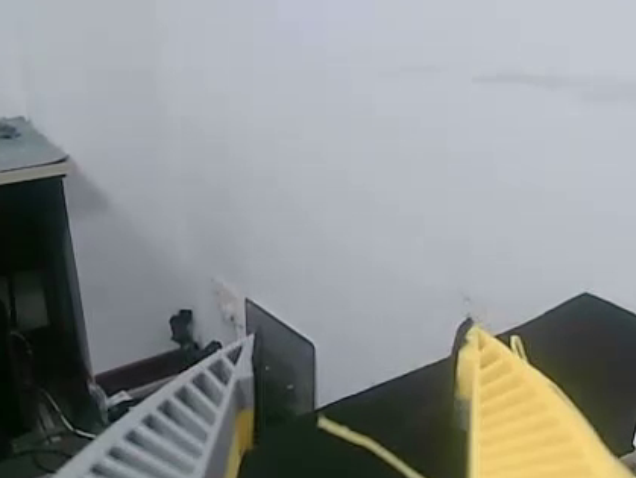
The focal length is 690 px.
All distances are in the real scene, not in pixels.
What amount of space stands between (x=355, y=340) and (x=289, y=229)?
0.237 m

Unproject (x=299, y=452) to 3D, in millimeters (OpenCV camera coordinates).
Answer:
(-15, 179, 579)

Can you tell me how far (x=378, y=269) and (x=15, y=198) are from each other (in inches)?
37.62

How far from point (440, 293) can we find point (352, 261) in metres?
0.200

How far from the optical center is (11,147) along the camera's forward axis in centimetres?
158.9

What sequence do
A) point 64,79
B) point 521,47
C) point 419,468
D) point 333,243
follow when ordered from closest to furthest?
point 419,468 → point 521,47 → point 333,243 → point 64,79

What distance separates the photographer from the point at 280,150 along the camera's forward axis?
1.195 metres

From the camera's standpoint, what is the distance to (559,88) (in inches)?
27.70

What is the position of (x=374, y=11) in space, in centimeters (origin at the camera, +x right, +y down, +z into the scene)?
(7.4, -29.8, 89.9)

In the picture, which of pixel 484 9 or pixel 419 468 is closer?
pixel 419 468

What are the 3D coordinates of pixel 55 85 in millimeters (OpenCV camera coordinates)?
(-587, -343, 1555)

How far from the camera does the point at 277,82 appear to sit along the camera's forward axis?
1.142m

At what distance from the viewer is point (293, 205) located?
1.207 metres

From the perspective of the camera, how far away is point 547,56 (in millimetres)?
705

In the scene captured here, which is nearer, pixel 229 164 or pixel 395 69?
pixel 395 69

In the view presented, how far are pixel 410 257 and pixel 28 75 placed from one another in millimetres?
1031

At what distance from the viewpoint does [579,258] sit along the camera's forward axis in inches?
29.26

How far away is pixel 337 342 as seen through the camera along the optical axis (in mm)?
1227

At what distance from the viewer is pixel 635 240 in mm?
682

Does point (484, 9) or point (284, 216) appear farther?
point (284, 216)

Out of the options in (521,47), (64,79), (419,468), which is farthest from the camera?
(64,79)

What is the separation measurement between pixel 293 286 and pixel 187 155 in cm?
42.3

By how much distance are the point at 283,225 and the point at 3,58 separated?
2.530ft
